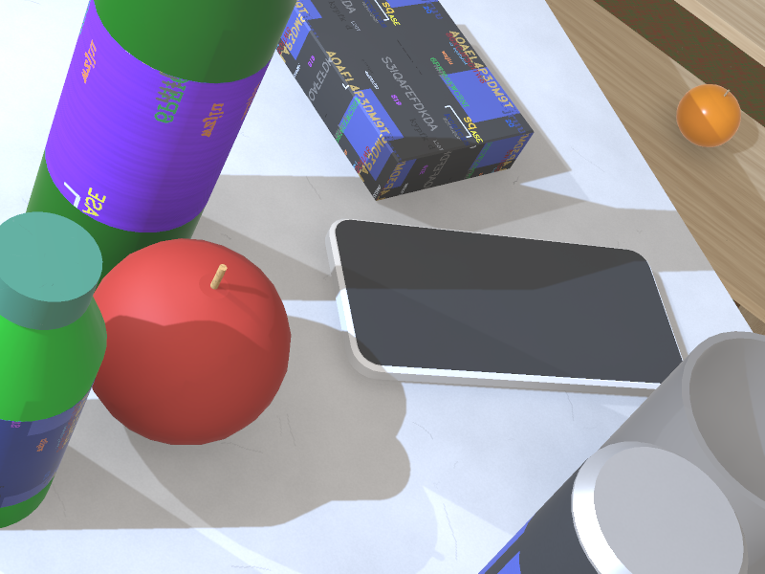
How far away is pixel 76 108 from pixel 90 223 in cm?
4.5

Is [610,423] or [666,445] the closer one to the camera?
[666,445]

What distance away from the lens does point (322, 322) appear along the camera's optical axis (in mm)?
552

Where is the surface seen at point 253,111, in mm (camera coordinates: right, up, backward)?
(-55, 74, -607)

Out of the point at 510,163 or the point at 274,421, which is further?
the point at 510,163

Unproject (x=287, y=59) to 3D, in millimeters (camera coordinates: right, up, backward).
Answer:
(-42, 100, -629)

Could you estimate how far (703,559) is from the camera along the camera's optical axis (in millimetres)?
375

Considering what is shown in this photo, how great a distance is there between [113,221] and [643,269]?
250 mm

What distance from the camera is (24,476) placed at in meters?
0.429

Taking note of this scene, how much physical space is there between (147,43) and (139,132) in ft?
0.118

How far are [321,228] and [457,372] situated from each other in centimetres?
8.4

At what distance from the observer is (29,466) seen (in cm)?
42.4

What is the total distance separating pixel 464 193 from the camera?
0.626 m

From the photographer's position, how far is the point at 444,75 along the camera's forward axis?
626 millimetres

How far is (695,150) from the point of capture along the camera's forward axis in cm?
176.8

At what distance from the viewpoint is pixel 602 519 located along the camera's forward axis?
370mm

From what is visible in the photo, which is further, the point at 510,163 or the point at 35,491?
the point at 510,163
